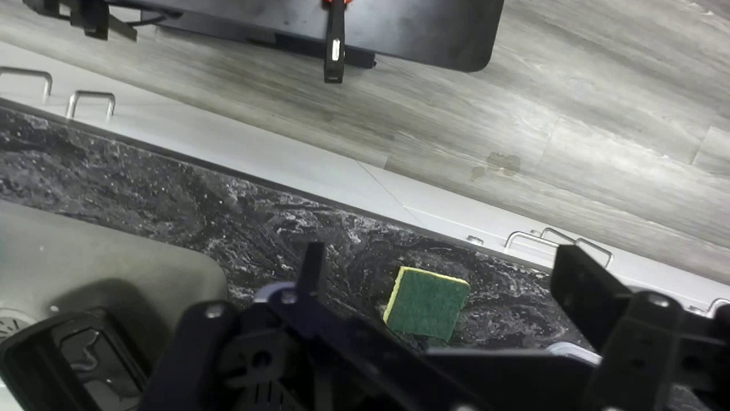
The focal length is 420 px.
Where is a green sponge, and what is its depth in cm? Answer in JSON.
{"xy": [429, 294], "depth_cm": 46.6}
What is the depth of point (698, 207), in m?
1.58
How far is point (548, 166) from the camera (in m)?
1.44
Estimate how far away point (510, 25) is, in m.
1.31
